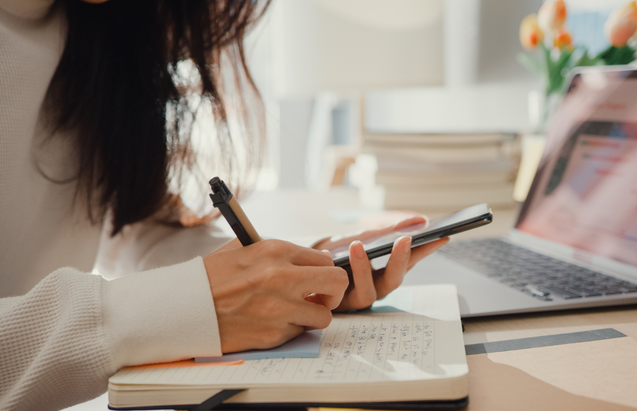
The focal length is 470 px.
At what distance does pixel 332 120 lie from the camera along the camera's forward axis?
10.4ft

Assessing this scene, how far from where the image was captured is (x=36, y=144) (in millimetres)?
631

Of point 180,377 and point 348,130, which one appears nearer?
point 180,377

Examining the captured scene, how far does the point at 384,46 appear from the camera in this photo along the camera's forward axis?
1.20 metres

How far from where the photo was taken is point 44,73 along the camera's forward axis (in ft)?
1.96

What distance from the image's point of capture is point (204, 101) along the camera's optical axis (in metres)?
0.78

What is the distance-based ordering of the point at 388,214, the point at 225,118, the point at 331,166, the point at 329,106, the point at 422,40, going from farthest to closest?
1. the point at 329,106
2. the point at 331,166
3. the point at 422,40
4. the point at 388,214
5. the point at 225,118

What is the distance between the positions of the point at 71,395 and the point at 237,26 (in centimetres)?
61

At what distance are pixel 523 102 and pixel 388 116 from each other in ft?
2.65

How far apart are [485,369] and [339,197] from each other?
3.18ft

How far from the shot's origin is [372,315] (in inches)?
17.2

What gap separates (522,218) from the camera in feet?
2.49

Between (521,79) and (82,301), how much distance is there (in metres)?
1.33

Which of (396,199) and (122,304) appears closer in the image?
(122,304)

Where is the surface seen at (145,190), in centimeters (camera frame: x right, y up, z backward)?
(-27, 2, -71)

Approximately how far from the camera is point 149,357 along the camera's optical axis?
1.11 feet

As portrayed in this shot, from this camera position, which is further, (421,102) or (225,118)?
(421,102)

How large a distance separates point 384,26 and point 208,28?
0.58 m

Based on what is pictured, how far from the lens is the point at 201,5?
0.75 meters

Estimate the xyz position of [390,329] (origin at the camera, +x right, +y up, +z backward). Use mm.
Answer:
(59, -102, -384)

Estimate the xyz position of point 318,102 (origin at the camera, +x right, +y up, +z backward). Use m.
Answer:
(0.00, 0.70, -3.14)

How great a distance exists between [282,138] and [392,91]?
999 millimetres

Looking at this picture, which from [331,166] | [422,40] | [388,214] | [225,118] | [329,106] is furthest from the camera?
[329,106]
